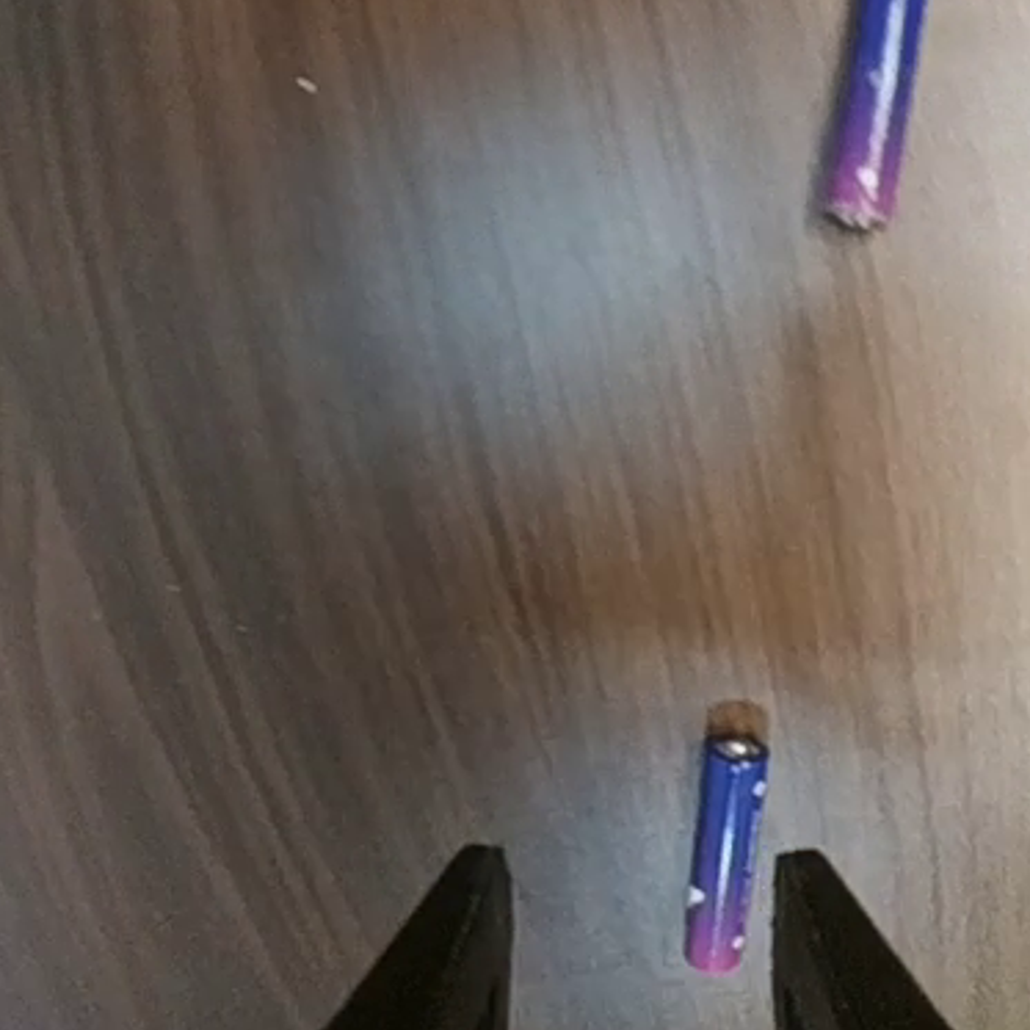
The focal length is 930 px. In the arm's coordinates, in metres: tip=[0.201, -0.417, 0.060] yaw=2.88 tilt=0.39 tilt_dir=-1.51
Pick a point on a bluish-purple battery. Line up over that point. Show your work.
Bluish-purple battery: at (733, 780)
Where the gripper would land: (683, 718)
Error right in the picture ~ 0.008 m
Error up in the picture ~ -0.007 m
Picture right, in the arm's axes = (cos(yaw), sin(yaw)) = (cos(2.88), sin(2.88)) = (-0.966, 0.259)
Picture up, in the arm's axes = (-sin(yaw), cos(yaw)) = (-0.259, -0.966)
Move = error right * picture right + error up * picture up = 0.008 * (-0.966, 0.259) + (-0.007) * (-0.259, -0.966) = (-0.006, 0.009) m
Target = tip + move = (0.201, -0.417) + (-0.006, 0.009) = (0.195, -0.408) m
Length of the move = sqrt((-0.006)**2 + 0.009**2) = 0.011 m
Lined up already (within 0.02 m)? 0.011 < 0.02, so yes
